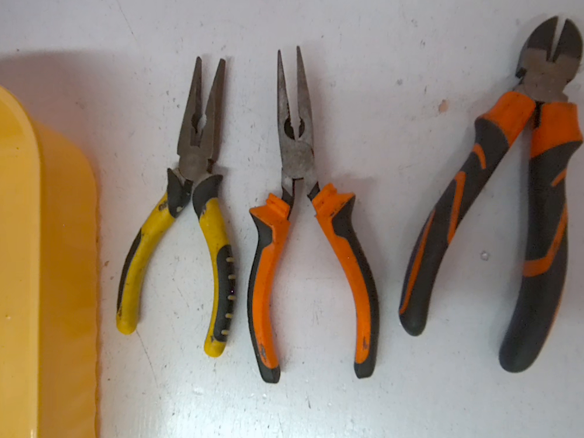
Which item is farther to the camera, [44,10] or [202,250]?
[44,10]

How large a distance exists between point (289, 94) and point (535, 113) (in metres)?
0.129

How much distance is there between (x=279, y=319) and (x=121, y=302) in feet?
0.313

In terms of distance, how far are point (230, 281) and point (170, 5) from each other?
0.171 meters

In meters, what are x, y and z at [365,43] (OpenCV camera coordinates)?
(0.041, -0.092, 0.236)

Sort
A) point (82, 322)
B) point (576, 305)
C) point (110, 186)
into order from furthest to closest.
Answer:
1. point (110, 186)
2. point (82, 322)
3. point (576, 305)

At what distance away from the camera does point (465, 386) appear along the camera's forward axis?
0.679 ft

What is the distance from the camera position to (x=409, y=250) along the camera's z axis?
0.219 metres

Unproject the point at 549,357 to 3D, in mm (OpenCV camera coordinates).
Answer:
(131, 67, 203)

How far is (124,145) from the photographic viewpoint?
256 mm

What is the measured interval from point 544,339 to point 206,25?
25.0 centimetres

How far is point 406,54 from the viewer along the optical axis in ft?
0.760

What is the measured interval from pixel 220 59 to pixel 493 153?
0.528 ft

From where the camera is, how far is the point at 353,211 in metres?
0.226

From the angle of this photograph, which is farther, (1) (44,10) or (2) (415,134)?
(1) (44,10)

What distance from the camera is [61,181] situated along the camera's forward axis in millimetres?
218

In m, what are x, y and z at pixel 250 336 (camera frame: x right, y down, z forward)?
(-0.024, 0.062, 0.215)

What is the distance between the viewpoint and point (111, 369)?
240 mm

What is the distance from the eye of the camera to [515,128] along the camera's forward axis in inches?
7.91

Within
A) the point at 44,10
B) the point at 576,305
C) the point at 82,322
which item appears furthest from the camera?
the point at 44,10

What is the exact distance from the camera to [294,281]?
22.7 cm

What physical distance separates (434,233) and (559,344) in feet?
0.277
